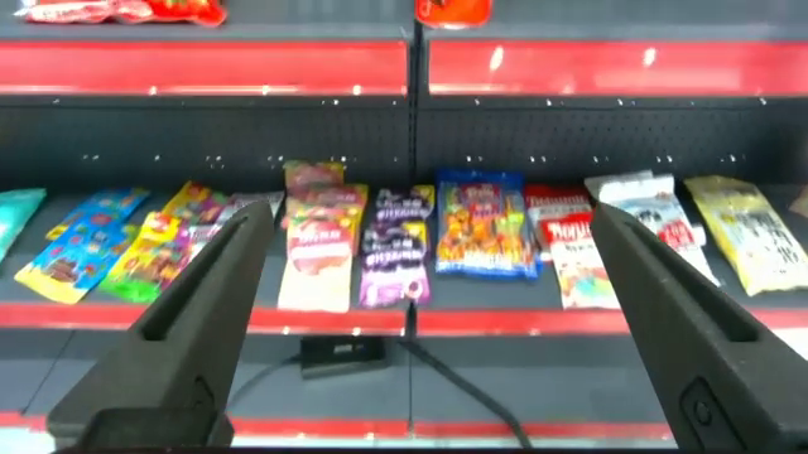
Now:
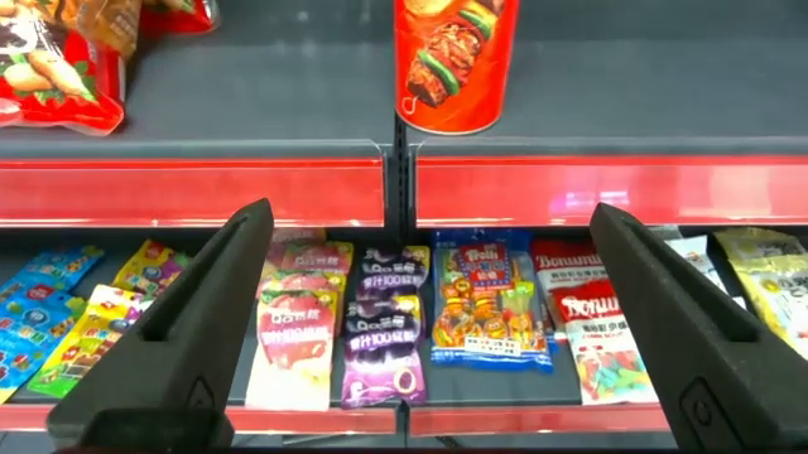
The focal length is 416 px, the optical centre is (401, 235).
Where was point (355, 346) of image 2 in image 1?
[370, 261]
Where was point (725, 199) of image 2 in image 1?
[644, 74]
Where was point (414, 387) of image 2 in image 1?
[421, 293]
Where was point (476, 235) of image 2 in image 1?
[475, 176]
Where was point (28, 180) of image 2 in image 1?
[161, 58]
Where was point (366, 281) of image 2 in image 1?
[380, 214]
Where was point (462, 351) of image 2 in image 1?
[462, 264]
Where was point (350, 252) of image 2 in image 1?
[365, 192]
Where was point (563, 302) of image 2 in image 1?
[549, 227]
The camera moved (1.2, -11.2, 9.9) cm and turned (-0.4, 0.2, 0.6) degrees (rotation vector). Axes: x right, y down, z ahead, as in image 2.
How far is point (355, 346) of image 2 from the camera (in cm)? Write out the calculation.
In image 1: (370, 261)
Lens distortion: small
With the camera's turn undone = (370, 261) rotated by (0.4, -0.2, -0.6) degrees = (369, 258)
Shift in y = 258 - 346 = -88 px
Pixels from centre = 258 - 235 = 23 px
Depth = (focal length * move down - pixels from centre * move ahead) / shift = (416 * (-11.2) - 23 * 9.9) / (-88) = (-4659.2 - 227.7) / (-88) = -4886.9 / (-88) = 55.5 cm
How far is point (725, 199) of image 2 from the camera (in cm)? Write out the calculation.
In image 1: (644, 74)
Lens distortion: small
With the camera's turn undone = (644, 74) rotated by (0.4, -0.2, -0.6) degrees = (641, 68)
Shift in y = 68 - 199 = -131 px
Pixels from centre = 68 - 235 = -167 px
Depth = (focal length * move down - pixels from centre * move ahead) / shift = (416 * (-11.2) - (-167) * 9.9) / (-131) = (-4659.2 - (-1653.3)) / (-131) = -3005.9 / (-131) = 22.9 cm
